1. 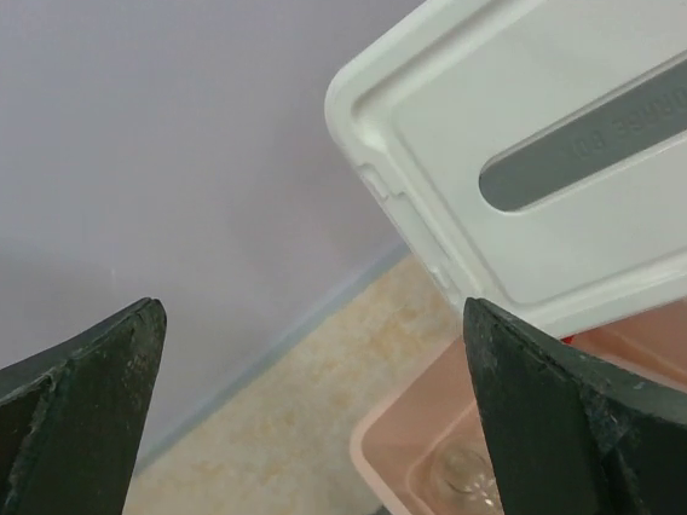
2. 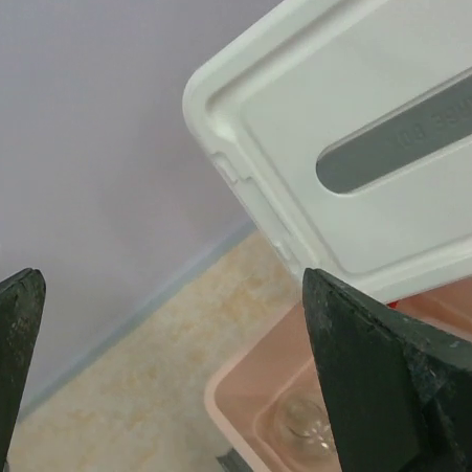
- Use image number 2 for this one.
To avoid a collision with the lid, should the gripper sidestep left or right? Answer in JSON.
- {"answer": "left"}
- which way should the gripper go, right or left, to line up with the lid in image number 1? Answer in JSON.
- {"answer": "right"}
